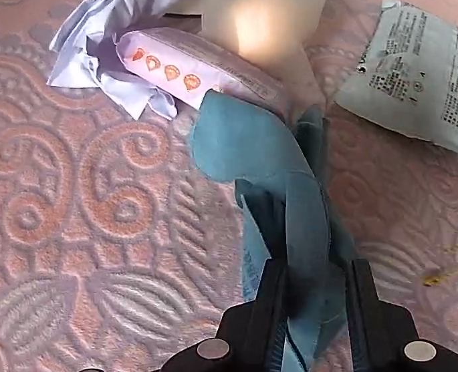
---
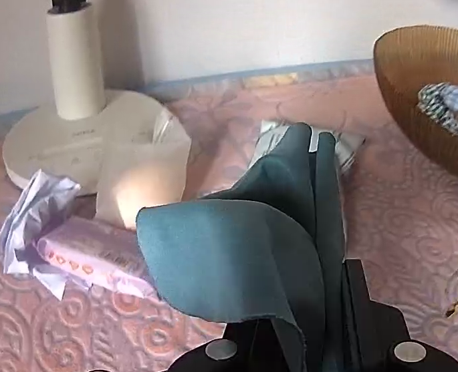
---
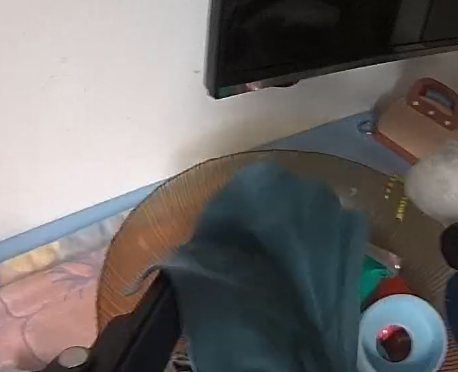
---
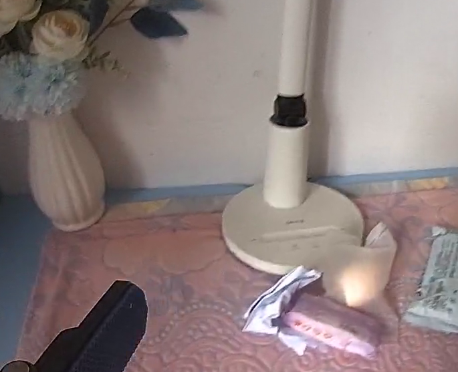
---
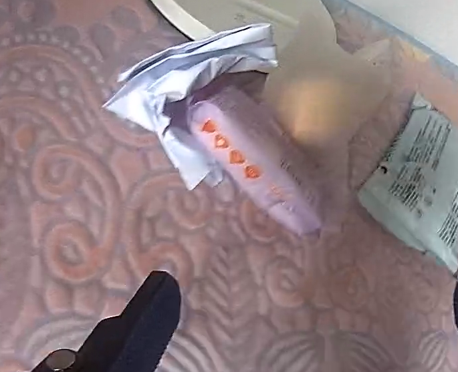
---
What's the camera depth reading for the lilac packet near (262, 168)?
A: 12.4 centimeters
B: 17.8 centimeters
B: 17.8 centimeters
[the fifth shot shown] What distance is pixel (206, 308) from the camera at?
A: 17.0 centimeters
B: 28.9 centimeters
A: 17.0 centimeters
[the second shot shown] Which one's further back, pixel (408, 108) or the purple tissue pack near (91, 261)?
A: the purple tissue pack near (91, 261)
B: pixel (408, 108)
B: pixel (408, 108)
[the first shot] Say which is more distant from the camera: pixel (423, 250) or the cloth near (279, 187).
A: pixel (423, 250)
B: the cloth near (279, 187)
A: pixel (423, 250)
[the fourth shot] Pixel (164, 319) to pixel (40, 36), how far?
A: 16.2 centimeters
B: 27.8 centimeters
B: 27.8 centimeters
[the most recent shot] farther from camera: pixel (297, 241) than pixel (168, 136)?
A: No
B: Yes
B: Yes
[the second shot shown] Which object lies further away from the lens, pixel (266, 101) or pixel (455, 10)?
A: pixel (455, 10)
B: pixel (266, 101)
A: pixel (455, 10)
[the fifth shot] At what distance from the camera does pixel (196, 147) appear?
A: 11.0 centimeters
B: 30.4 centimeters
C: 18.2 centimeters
C: 18.2 centimeters
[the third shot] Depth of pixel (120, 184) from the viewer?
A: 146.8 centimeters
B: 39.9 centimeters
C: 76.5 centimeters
B: 39.9 centimeters
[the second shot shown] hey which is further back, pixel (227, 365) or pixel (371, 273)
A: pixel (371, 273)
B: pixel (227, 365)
A: pixel (371, 273)
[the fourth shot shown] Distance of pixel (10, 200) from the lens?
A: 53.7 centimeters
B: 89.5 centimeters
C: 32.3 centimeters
A: 53.7 centimeters
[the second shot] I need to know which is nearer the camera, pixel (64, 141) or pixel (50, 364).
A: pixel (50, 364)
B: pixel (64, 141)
A: pixel (50, 364)
